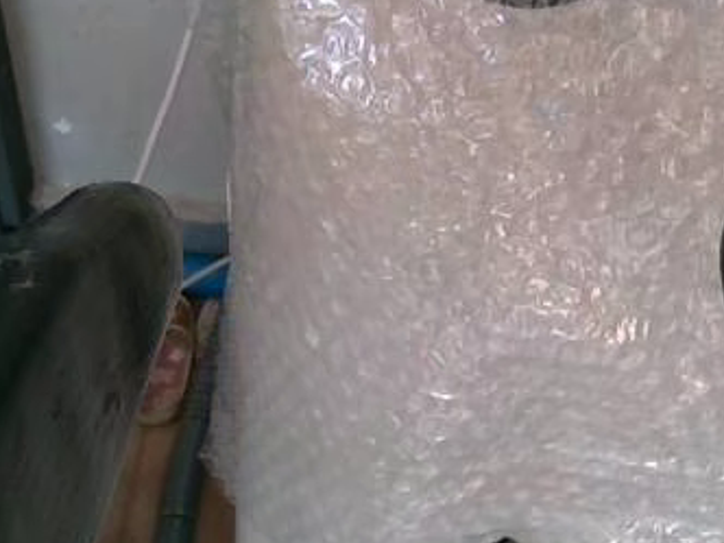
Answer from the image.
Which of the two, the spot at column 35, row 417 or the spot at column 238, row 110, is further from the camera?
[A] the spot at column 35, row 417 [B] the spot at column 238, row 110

B

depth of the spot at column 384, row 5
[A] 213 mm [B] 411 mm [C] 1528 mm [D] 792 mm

A

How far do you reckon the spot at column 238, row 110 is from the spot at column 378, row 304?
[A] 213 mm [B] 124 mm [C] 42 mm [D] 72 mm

D

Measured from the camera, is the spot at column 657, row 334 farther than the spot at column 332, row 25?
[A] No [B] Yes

B

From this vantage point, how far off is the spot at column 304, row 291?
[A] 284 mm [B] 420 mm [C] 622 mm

A

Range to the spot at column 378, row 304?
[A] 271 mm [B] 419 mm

A

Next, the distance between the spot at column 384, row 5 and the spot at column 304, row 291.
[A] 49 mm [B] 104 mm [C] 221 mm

B

